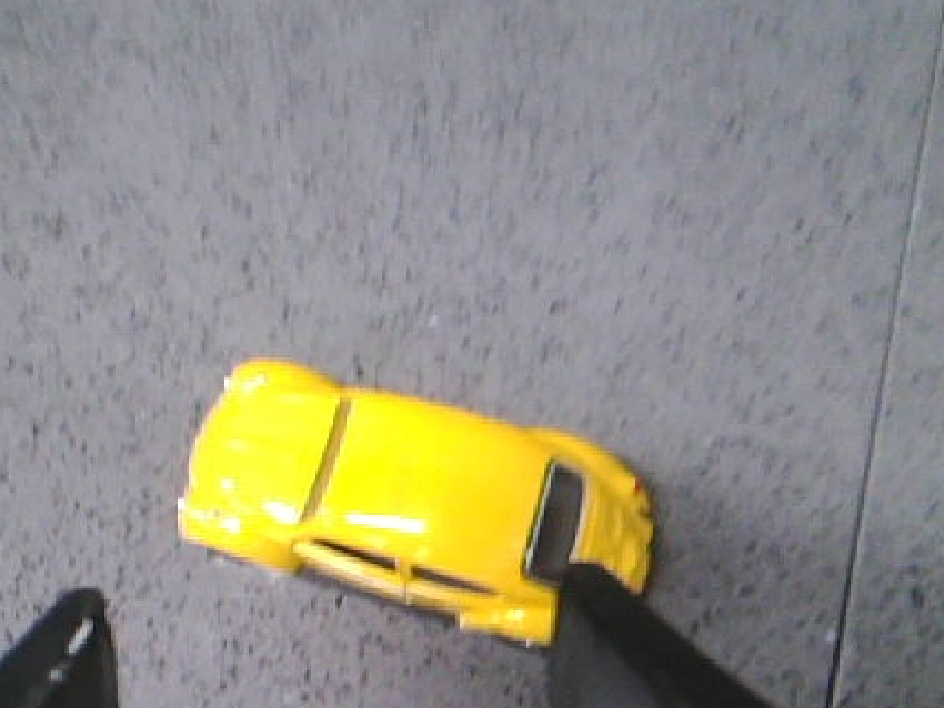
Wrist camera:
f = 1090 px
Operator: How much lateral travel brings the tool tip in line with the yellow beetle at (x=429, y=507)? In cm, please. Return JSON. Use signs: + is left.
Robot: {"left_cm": -1.8}
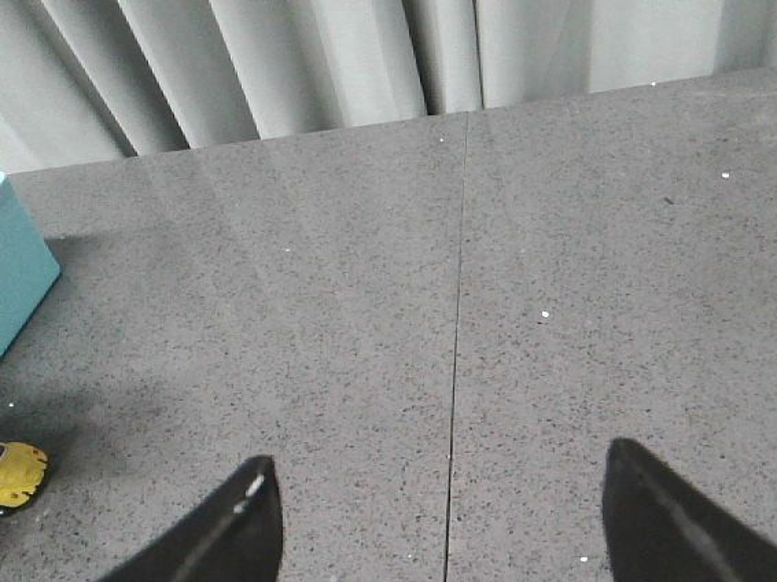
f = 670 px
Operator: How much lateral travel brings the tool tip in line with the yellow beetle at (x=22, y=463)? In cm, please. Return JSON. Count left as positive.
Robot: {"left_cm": 26.7}
